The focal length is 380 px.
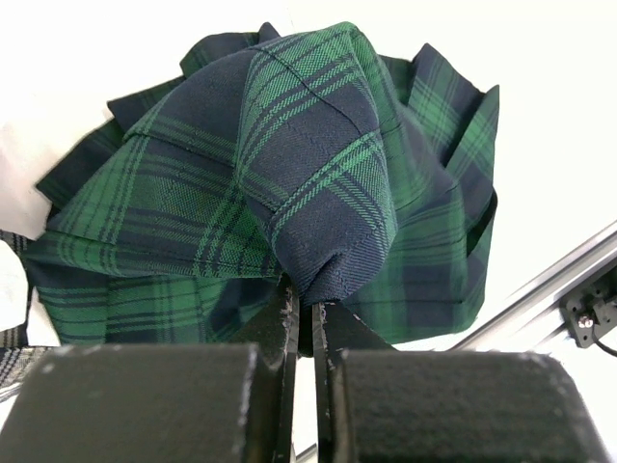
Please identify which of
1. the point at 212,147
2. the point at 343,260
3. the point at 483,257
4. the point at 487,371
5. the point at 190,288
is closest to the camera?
the point at 487,371

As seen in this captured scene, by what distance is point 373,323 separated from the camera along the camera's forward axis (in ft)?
1.03

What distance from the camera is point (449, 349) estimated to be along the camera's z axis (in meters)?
0.41

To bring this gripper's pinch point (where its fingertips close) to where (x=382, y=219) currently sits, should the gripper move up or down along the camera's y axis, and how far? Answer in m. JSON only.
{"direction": "up", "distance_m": 0.021}

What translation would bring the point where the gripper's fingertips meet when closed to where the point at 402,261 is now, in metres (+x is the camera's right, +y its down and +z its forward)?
(0.078, 0.009, 0.159)

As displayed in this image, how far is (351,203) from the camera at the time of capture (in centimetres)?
12.2

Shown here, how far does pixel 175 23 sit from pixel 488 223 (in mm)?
334

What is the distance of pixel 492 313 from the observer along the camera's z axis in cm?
41.4

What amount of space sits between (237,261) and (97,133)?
195mm

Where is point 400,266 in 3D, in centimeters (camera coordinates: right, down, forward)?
(7.5, 3.0, 30.9)

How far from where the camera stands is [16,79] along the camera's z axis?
28.6 cm

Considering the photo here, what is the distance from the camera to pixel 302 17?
1.114 ft

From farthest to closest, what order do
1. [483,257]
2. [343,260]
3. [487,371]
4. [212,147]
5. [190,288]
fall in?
[483,257] > [190,288] > [212,147] > [343,260] > [487,371]

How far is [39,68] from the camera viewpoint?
0.29 m

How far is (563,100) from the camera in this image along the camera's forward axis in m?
0.42

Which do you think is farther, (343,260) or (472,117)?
(472,117)

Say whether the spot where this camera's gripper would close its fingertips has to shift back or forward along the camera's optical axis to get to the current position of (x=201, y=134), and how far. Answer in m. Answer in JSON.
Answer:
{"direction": "forward", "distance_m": 0.039}

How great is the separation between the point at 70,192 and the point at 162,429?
0.31 m

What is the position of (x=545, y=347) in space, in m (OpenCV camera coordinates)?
(0.273, 0.137, 0.429)

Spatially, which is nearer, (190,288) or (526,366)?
(526,366)

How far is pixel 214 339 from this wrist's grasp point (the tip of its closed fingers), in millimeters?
164

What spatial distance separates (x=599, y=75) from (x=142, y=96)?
1.641ft

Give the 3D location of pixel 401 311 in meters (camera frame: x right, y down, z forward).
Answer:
(0.077, 0.068, 0.314)

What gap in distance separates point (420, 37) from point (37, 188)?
36.8 centimetres

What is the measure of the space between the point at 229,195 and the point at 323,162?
0.08m

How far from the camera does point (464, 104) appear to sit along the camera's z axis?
0.37 metres
